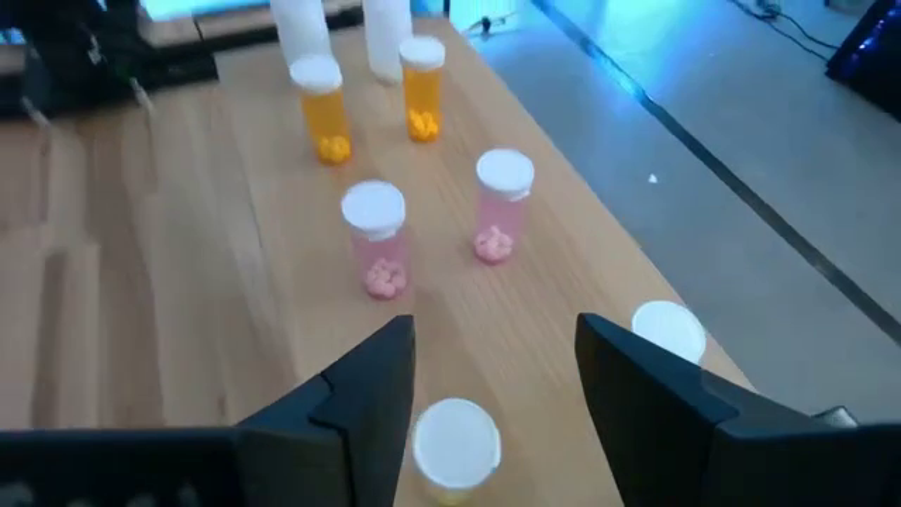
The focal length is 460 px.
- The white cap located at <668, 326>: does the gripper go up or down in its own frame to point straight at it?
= down
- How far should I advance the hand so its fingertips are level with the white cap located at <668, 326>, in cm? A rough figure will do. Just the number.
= 5
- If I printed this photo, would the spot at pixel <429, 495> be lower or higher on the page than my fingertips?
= lower
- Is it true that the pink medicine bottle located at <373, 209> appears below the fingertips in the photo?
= no
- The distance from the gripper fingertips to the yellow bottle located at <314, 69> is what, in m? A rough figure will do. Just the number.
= 0.20
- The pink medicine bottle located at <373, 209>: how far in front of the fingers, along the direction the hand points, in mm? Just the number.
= 88
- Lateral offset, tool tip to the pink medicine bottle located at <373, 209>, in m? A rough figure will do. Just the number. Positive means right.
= -0.05
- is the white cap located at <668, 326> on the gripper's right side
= yes
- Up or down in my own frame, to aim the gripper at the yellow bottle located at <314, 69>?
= up
